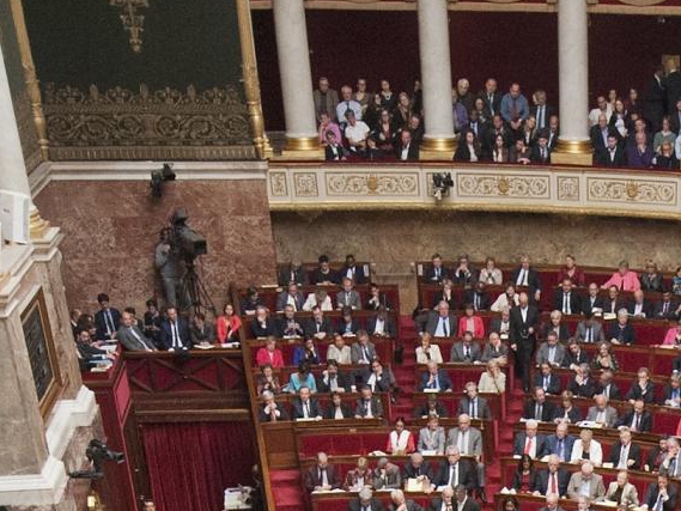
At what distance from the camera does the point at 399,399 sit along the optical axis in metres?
15.1

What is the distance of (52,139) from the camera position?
55.8 feet

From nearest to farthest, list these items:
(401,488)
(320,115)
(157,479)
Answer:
1. (401,488)
2. (157,479)
3. (320,115)

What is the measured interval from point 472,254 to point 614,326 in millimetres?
3280

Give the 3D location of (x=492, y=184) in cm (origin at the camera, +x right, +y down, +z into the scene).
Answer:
(211, -98, 1737)

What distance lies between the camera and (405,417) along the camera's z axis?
14.9m

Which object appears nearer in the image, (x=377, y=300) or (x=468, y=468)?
(x=468, y=468)

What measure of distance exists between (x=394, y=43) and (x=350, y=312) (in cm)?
610

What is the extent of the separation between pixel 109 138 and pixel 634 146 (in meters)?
7.10

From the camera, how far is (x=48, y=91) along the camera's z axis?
55.6 feet

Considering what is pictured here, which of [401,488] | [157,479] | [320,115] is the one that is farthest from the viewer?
[320,115]

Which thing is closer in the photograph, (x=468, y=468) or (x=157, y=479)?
(x=468, y=468)

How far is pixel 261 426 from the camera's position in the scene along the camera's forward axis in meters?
14.5

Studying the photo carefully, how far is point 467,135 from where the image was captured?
1766cm

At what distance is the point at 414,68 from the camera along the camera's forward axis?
20.4 m

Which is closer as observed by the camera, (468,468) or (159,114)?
(468,468)

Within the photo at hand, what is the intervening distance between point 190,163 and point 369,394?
14.8 feet

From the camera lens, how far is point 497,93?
19671 mm

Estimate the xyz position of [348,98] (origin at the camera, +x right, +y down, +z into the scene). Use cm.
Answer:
(13, -226, 1830)

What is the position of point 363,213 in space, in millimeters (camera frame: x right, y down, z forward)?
(328, -589, 17814)

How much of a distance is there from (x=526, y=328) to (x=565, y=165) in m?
2.89

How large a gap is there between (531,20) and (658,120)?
119 inches

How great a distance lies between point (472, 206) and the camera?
57.2 ft
